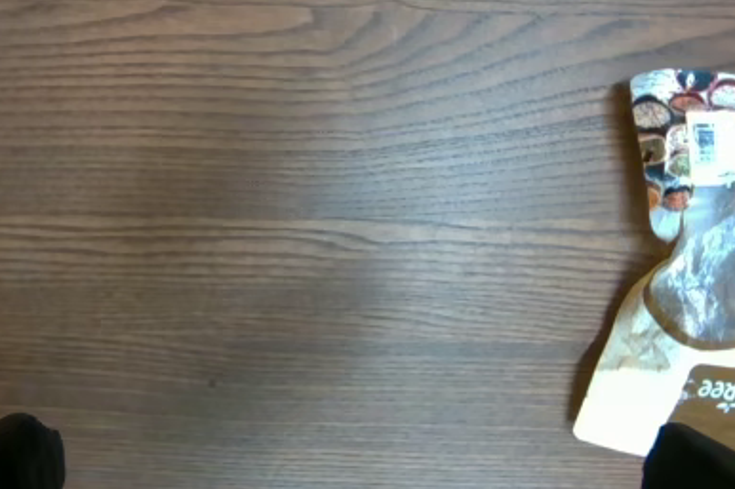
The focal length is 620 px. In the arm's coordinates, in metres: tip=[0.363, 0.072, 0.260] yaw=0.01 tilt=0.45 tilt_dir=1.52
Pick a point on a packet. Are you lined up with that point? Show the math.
Packet: pixel (722, 356)
Where the gripper would land: (331, 283)
Offset right in the image ≈ 0.214 m
Offset up in the image ≈ -0.036 m
Image right, in the arm's axes = (cos(yaw), sin(yaw)) = (cos(0.01), sin(0.01)) = (1.000, 0.010)
Image up, in the arm's axes = (-sin(yaw), cos(yaw)) = (-0.010, 1.000)
Move = offset right · image right + offset up · image up = 0.214 · (1.000, 0.010) + (-0.036) · (-0.010, 1.000) = (0.214, -0.034) m
Target = tip + move = (0.363, 0.072) + (0.214, -0.034) = (0.577, 0.038) m
Distance to move = √(0.214² + (-0.034)²) = 0.217 m
Lined up (within 0.02 m)? 0.217 ≥ 0.02, so no
